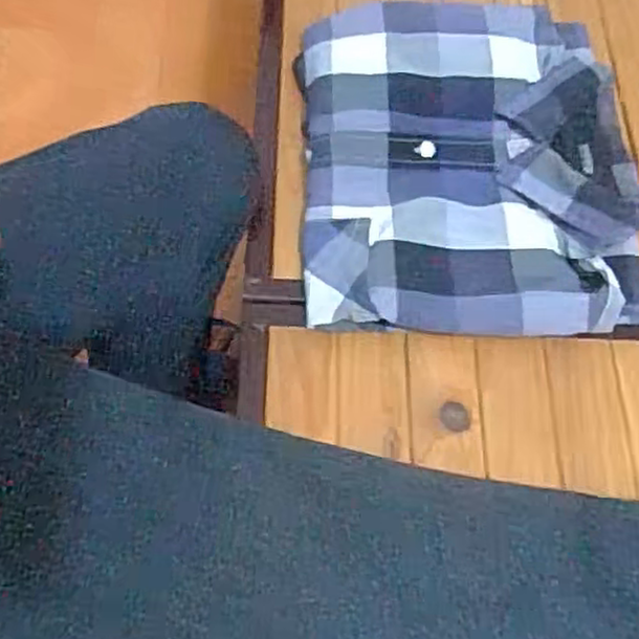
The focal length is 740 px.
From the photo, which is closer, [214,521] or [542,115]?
[214,521]

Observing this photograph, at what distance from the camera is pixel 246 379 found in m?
0.507

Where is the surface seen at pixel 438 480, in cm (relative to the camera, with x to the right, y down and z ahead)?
(7.7, 10.3, 49.1)

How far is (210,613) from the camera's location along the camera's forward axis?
46.7cm

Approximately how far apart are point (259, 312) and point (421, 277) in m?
0.120

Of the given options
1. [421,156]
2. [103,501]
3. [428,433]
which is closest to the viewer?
[103,501]

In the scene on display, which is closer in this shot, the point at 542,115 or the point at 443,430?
the point at 443,430

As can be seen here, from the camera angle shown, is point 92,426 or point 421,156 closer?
point 92,426

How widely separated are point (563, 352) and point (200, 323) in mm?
262

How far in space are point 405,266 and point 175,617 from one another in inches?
10.67

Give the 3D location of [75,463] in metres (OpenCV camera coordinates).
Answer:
(-0.152, 0.089, 0.466)

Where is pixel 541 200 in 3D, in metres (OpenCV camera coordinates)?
(0.168, -0.091, 0.558)

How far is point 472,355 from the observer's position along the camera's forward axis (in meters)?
0.534

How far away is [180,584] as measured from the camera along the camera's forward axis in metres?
0.471

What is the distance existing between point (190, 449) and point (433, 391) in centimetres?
17.2

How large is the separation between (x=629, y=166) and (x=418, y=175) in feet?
0.532

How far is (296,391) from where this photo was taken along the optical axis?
51.1cm

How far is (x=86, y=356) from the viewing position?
0.477 m

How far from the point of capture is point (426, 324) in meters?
0.521

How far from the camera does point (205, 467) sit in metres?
0.484

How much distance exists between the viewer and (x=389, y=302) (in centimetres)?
51.1

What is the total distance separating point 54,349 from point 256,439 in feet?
0.466

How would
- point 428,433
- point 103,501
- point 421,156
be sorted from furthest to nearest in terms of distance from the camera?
1. point 421,156
2. point 428,433
3. point 103,501
